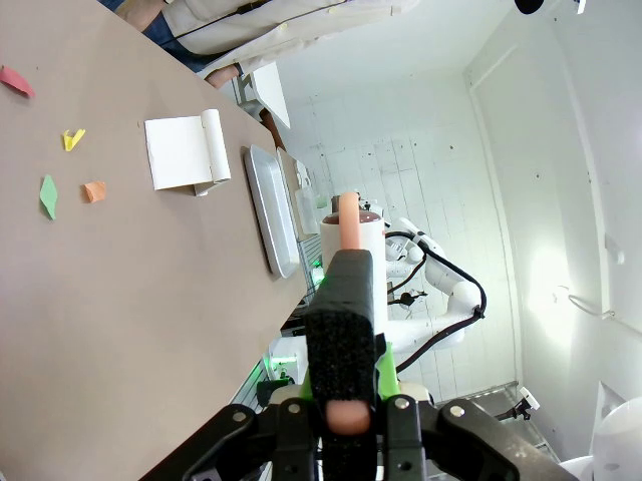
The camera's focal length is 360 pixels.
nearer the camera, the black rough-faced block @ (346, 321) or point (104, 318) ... The black rough-faced block @ (346, 321)
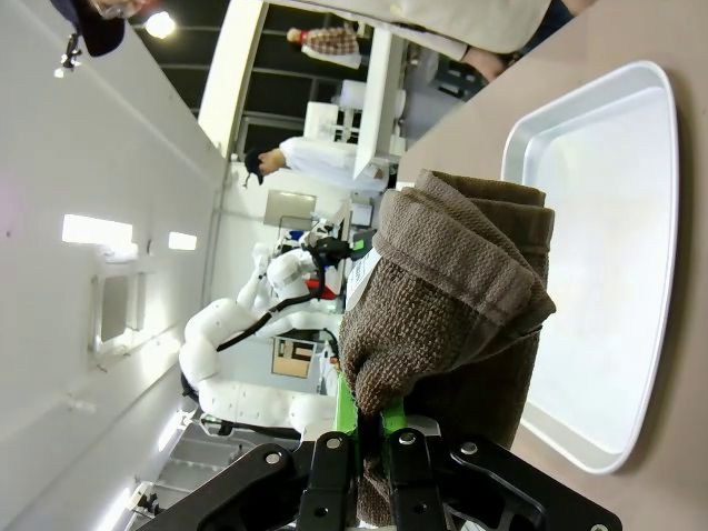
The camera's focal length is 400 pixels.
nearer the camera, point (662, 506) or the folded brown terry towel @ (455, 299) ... The folded brown terry towel @ (455, 299)
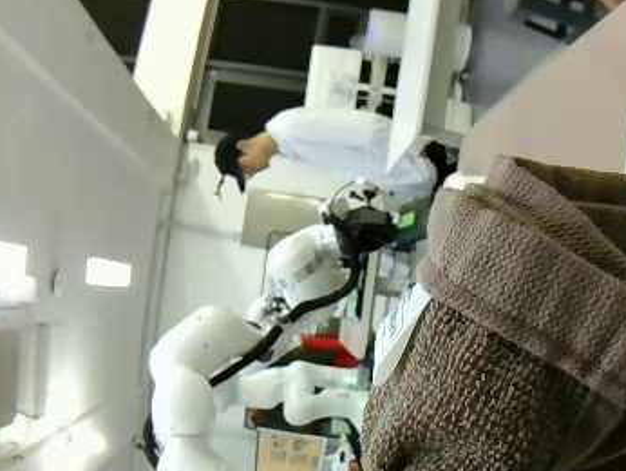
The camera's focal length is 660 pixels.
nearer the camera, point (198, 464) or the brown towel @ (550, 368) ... The brown towel @ (550, 368)
